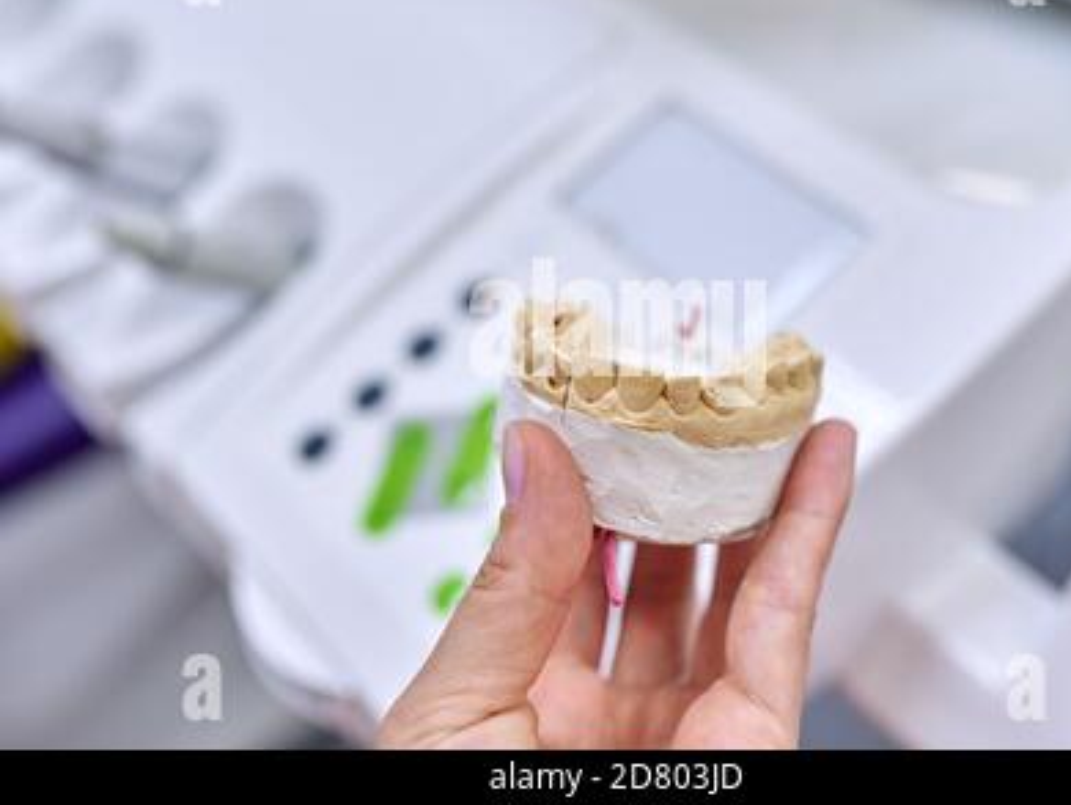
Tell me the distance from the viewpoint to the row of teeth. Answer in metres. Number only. 0.383
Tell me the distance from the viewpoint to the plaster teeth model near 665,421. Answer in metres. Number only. 0.384
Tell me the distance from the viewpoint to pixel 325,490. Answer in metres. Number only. 0.557
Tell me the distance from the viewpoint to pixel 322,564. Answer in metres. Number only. 0.545
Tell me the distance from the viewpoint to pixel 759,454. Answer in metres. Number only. 0.394
